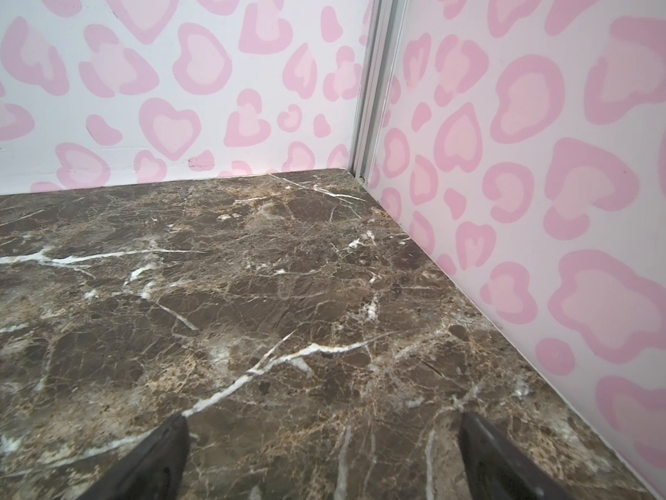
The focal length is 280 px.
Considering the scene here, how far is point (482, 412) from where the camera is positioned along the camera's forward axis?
0.20m

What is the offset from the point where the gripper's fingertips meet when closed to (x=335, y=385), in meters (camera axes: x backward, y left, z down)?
(-0.109, -0.005, 0.041)

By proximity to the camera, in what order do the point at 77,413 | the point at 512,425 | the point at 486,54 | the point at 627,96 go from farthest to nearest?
the point at 486,54, the point at 627,96, the point at 77,413, the point at 512,425

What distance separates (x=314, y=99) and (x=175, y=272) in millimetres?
319

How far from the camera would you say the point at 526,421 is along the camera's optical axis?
0.667 ft

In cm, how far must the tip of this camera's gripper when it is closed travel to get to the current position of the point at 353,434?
10.7

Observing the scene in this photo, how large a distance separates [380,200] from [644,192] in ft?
1.05

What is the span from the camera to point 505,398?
8.44 inches

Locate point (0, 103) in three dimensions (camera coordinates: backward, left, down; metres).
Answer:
(-0.294, 0.369, -0.151)

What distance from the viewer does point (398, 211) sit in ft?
1.50

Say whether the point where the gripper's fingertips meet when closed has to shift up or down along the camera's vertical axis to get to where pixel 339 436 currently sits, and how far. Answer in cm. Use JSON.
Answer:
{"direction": "down", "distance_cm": 6.1}

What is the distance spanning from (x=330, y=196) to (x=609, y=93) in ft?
0.94

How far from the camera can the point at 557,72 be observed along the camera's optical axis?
24.6 centimetres

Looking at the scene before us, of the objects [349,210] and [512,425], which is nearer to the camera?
[512,425]

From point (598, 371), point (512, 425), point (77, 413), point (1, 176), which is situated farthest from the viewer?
point (1, 176)

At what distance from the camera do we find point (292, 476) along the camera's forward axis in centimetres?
16.0

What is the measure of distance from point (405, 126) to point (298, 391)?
1.190 feet

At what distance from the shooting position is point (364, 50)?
423 mm

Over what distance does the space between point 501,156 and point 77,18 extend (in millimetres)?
467

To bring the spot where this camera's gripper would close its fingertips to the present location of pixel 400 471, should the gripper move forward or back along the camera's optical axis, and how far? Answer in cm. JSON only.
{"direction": "forward", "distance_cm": 7.5}

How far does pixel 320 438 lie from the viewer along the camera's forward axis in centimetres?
17.7

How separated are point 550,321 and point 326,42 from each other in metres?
0.42

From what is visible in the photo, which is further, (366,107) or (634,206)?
(366,107)

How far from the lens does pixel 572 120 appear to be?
0.794ft

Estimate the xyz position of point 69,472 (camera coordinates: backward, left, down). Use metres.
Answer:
(-0.145, 0.143, 0.113)

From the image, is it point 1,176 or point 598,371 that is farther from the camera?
point 1,176

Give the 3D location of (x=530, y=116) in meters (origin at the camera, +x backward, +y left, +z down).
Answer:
(-0.269, -0.184, -0.117)
